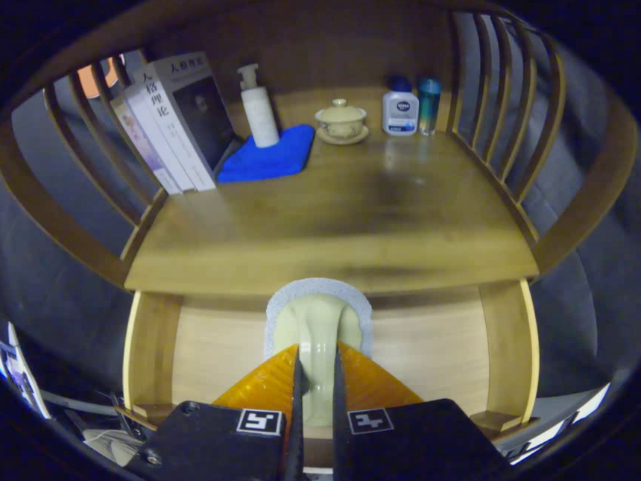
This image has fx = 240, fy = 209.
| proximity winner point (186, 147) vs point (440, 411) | Point (440, 411). |
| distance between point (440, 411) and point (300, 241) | 23.3 centimeters. |
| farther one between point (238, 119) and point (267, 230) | Point (238, 119). |
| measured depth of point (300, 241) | 26.7 centimeters. |
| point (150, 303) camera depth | 28.4 centimeters. |
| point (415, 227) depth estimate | 26.0 centimeters. |
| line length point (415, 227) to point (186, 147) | 33.2 centimeters. |
